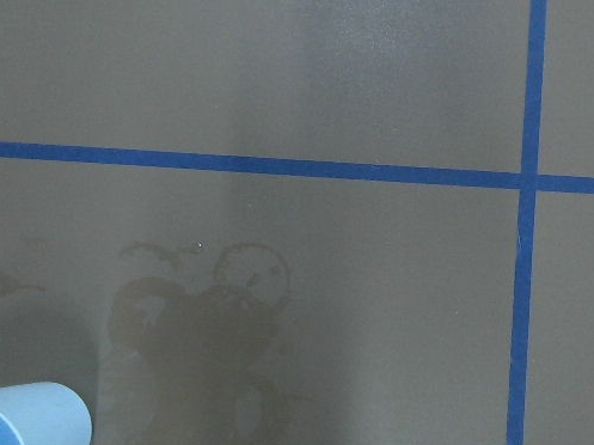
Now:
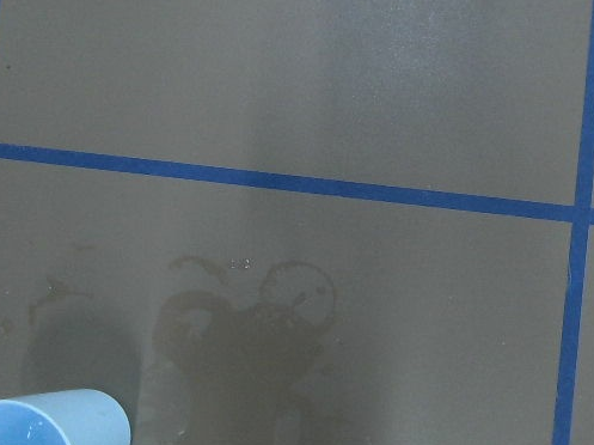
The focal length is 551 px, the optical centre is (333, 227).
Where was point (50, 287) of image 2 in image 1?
[1, 282]
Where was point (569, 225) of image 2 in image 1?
[517, 192]
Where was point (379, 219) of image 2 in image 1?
[329, 196]
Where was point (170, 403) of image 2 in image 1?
[129, 391]
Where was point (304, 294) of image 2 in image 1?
[258, 275]
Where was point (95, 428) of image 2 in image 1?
[49, 420]
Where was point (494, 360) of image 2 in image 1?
[448, 330]
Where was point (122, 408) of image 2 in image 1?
[81, 399]
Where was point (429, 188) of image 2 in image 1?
[378, 162]
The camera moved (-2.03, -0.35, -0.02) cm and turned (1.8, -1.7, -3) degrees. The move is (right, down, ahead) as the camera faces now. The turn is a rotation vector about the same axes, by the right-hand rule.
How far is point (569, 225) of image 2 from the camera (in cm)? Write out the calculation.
Same point in image 1: (517, 192)
Lens distortion: small
With the camera's turn undone = (517, 192) rotated by (-1.8, 1.7, 3) degrees = (536, 219)
Shift in x = 536 - 569 = -33 px
Pixels from centre = 536 - 333 = 203 px
Depth = (focal length · move right - pixels from centre · move ahead) / shift = (551 · (-2.03) - 203 · (-0.02)) / (-33) = (-1118.53 - (-4.06)) / (-33) = -1114.47 / (-33) = 33.8 cm
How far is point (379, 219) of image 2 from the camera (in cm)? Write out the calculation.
Same point in image 1: (329, 196)
Lens distortion: small
With the camera's turn undone = (329, 196) rotated by (-1.8, 1.7, 3) degrees = (347, 214)
Shift in x = 347 - 379 = -32 px
Pixels from centre = 347 - 333 = 14 px
Depth = (focal length · move right - pixels from centre · move ahead) / shift = (551 · (-2.03) - 14 · (-0.02)) / (-32) = (-1118.53 - (-0.28)) / (-32) = -1118.25 / (-32) = 34.9 cm
